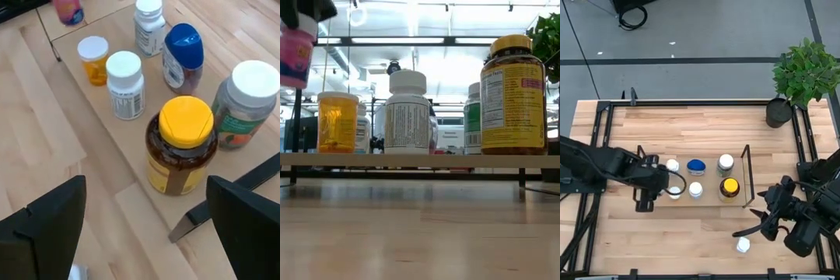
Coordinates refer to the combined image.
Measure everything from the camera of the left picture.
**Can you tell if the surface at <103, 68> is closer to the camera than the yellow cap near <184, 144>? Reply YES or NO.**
NO

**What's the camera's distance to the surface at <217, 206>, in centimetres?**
9.9cm

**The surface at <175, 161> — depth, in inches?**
9.4in

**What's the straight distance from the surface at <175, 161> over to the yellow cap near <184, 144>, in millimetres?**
26mm

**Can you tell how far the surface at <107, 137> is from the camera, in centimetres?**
41.9cm

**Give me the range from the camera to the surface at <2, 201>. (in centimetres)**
37.4cm

